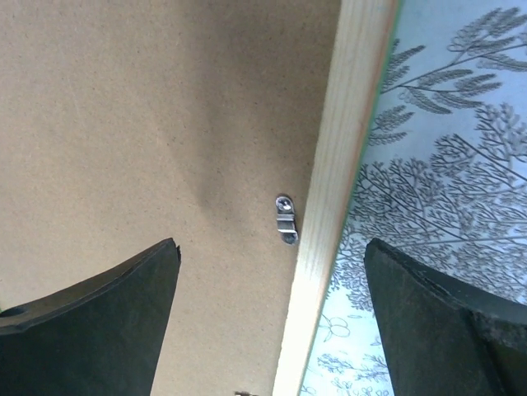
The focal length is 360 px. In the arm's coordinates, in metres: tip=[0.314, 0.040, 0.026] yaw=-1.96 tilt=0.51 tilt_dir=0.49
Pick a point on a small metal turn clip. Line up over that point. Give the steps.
Small metal turn clip: at (285, 218)
Spot straight below the gripper: (285, 225)
Gap right in the picture ≈ 0.000 m
Gap up in the picture ≈ 0.003 m
Picture right, in the arm's axes = (cos(yaw), sin(yaw)) = (cos(-1.96), sin(-1.96)) = (-0.379, -0.925)
Picture up, in the arm's axes = (-sin(yaw), cos(yaw)) = (0.925, -0.379)
Move = gap right × picture right + gap up × picture up = 0.000 × (-0.379, -0.925) + 0.003 × (0.925, -0.379) = (0.003, -0.001) m
New position = tip + move = (0.314, 0.040) + (0.003, -0.001) = (0.317, 0.039) m
Length of the move = √(0.003² + (-0.001)²) = 0.003 m
Lined up already (within 0.02 m)? 0.003 < 0.02, so yes
